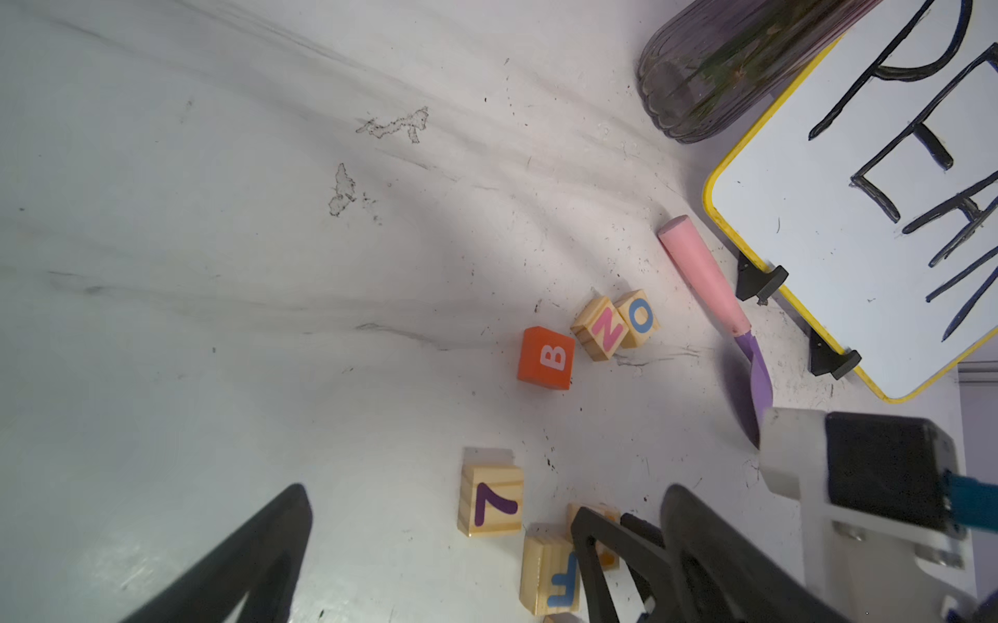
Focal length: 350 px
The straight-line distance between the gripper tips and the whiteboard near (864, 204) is 415 millimeters.
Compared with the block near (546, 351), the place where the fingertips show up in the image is lower.
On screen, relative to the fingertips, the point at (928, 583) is lower.
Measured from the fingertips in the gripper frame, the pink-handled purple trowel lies 153 millimeters to the right, 8 millimeters up and 211 millimeters forward.
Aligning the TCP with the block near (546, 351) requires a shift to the right.
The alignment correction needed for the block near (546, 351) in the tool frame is 32 millimeters to the right and 27 millimeters down.
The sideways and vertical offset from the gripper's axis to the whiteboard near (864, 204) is 330 millimeters to the right and 26 millimeters up.
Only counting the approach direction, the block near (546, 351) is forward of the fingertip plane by 111 millimeters.
